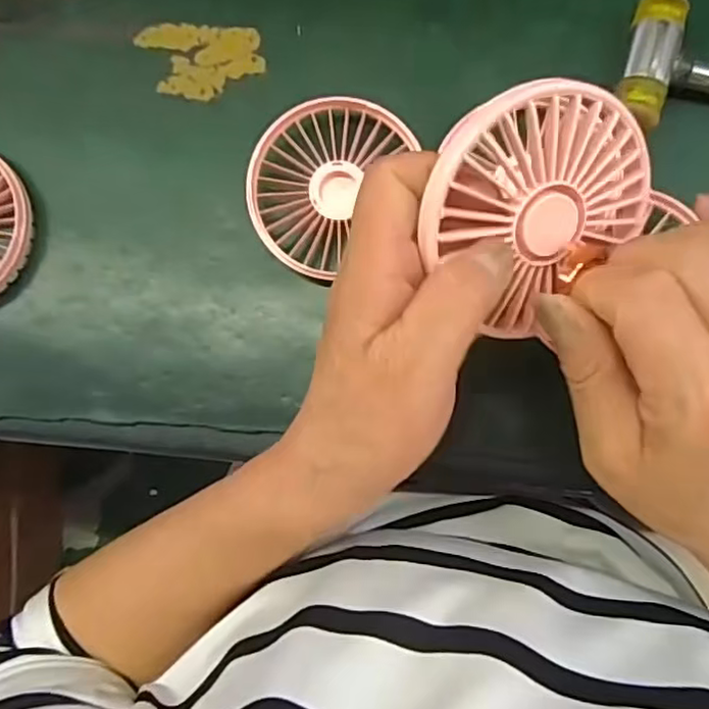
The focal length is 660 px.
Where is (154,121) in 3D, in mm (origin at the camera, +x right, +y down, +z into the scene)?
(-105, -123, 358)

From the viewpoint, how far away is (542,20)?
1.113 feet

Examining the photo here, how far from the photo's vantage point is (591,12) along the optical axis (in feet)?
1.10

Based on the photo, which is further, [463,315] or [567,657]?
[567,657]

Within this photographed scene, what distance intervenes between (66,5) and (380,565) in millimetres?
345

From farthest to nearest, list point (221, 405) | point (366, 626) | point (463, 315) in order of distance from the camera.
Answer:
point (221, 405) > point (366, 626) > point (463, 315)

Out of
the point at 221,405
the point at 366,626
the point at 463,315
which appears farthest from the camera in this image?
the point at 221,405

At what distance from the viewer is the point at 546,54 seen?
337mm

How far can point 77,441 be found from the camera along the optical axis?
0.35 m

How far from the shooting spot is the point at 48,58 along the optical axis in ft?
1.22

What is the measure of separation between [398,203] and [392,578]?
137mm

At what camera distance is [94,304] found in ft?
1.15

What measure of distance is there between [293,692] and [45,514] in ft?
3.07

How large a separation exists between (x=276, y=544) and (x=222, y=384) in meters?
0.12

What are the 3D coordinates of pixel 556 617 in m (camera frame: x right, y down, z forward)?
(0.075, 0.097, 0.238)

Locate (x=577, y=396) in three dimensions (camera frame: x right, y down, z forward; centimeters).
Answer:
(7.7, 1.4, 22.2)

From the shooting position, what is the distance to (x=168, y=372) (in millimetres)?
342

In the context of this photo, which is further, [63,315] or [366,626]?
[63,315]

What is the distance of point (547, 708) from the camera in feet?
0.66

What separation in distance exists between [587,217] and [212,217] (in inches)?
7.68

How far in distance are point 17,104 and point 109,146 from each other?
0.06m

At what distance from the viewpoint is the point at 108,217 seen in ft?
1.16
